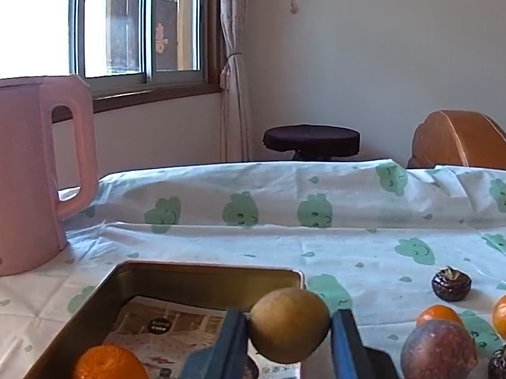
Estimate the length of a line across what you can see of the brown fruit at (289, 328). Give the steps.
Real size ~ 2.5 cm
Opposite edges: (289, 288), (289, 363)
Size in pixels = 363 - 288 = 75 px
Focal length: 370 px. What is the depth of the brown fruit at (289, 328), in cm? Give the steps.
Distance from the camera = focal length * real size / size in pixels = 370 * 2.5 / 75 = 12.3 cm
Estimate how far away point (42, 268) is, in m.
0.344
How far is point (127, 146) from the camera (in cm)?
152.7
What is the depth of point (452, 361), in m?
0.190
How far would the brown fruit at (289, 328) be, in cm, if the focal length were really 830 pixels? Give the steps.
Distance from the camera = focal length * real size / size in pixels = 830 * 2.5 / 75 = 27.7 cm
